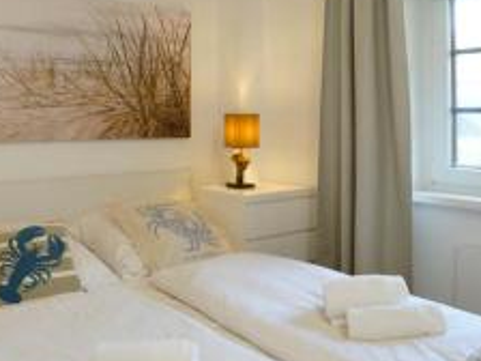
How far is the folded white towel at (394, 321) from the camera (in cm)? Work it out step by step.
Edges: (344, 330), (444, 317)
Actual size: about 28.6 cm
Size in pixels = sqrt((444 - 344)^2 + (330 - 317)^2) = 101 px
Focal length: about 520 px
Distance from the camera = focal length * actual size / size in pixels = 520 * 28.6 / 101 = 147.2 cm
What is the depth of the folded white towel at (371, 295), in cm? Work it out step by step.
Edges: (323, 306), (405, 281)
Actual size: about 26.8 cm
Size in pixels = sqrt((405 - 323)^2 + (306 - 281)^2) = 86 px
Distance from the camera = focal length * actual size / size in pixels = 520 * 26.8 / 86 = 162.0 cm
